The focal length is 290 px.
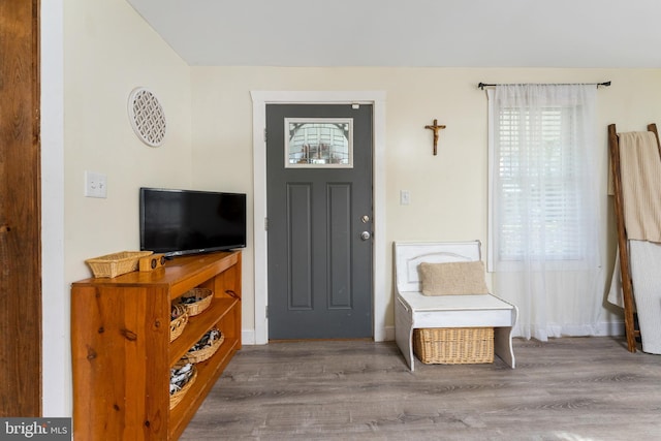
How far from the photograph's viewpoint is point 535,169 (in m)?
2.32

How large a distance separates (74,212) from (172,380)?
95cm

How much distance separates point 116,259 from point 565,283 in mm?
3121

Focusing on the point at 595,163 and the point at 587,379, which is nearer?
the point at 587,379

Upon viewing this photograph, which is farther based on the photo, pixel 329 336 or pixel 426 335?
pixel 329 336

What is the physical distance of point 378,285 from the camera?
94.3 inches

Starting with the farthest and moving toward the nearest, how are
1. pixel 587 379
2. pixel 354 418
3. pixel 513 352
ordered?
pixel 513 352, pixel 587 379, pixel 354 418

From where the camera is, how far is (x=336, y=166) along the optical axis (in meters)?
2.37

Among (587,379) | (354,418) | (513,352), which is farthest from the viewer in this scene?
(513,352)

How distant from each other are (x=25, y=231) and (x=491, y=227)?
2826 millimetres

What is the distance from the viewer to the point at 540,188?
2318mm

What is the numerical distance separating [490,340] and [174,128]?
269 cm

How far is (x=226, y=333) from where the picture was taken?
2.28m

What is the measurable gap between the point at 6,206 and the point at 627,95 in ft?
13.3

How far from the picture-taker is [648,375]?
74.2 inches

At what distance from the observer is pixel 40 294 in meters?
1.17

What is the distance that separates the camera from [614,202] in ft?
7.80

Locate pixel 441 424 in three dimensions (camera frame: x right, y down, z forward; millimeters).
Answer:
(565, 1041, 1486)

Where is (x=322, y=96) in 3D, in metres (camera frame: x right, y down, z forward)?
(-0.06, -0.99, 2.33)

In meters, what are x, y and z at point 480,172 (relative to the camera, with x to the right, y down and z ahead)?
(1.24, -0.39, 2.41)

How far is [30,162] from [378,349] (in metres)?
2.27

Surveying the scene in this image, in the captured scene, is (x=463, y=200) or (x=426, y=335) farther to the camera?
(x=463, y=200)

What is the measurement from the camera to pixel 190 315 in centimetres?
178
